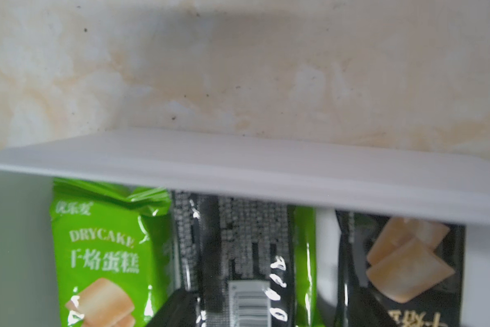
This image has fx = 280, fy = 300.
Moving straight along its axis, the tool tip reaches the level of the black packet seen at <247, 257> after 0.005 m.
